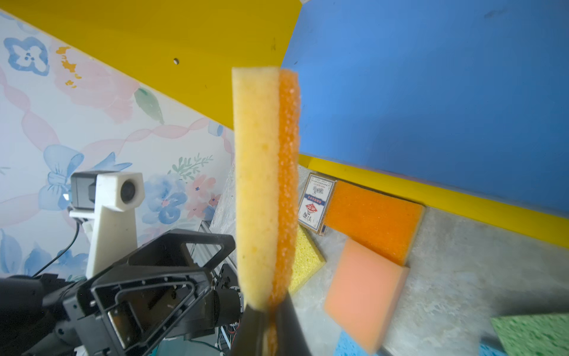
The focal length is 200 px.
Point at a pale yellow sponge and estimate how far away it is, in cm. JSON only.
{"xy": [309, 260], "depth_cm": 32.4}
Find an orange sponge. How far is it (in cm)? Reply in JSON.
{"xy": [378, 219], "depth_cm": 26.1}
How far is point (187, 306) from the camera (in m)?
0.152
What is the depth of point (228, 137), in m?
0.654
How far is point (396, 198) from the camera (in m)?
0.251
